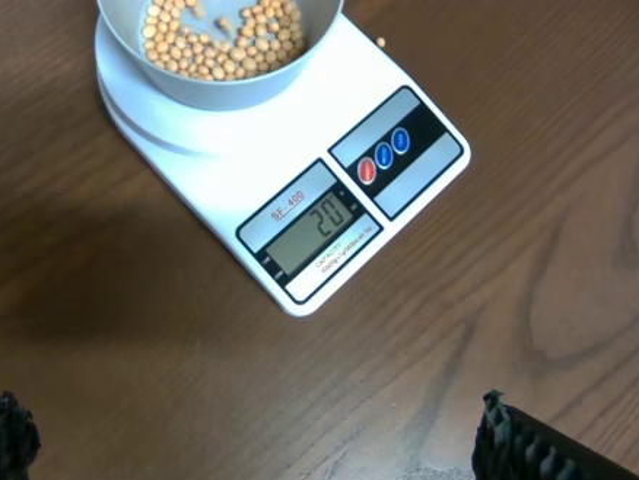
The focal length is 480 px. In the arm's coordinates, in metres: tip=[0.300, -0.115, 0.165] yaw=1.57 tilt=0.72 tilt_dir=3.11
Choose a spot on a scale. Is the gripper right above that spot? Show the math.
Scale: pixel (305, 172)
Spot straight below the gripper: (245, 403)
Offset right in the picture ≈ 0.031 m
Offset up in the picture ≈ 0.128 m
Picture right, in the arm's axes = (cos(yaw), sin(yaw)) = (cos(1.57), sin(1.57)) = (0.001, 1.000)
Picture up, in the arm's axes = (-sin(yaw), cos(yaw)) = (-1.000, 0.001)
Move = offset right × picture right + offset up × picture up = 0.031 × (0.001, 1.000) + 0.128 × (-1.000, 0.001) = (-0.128, 0.031) m
Target = tip + move = (0.300, -0.115) + (-0.128, 0.031) = (0.172, -0.084) m
Length of the move = √((-0.128)² + 0.031²) = 0.132 m
Lined up (within 0.02 m)? 0.132 ≥ 0.02, so no
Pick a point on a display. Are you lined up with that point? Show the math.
Display: pixel (321, 223)
Spot straight below the gripper: (245, 403)
Offset right in the picture ≈ 0.040 m
Offset up in the picture ≈ 0.099 m
Picture right, in the arm's axes = (cos(yaw), sin(yaw)) = (cos(1.57), sin(1.57)) = (0.001, 1.000)
Picture up, in the arm's axes = (-sin(yaw), cos(yaw)) = (-1.000, 0.001)
Move = offset right × picture right + offset up × picture up = 0.040 × (0.001, 1.000) + 0.099 × (-1.000, 0.001) = (-0.099, 0.040) m
Target = tip + move = (0.300, -0.115) + (-0.099, 0.040) = (0.201, -0.075) m
Length of the move = √((-0.099)² + 0.040²) = 0.107 m
Lined up (within 0.02 m)? 0.107 ≥ 0.02, so no
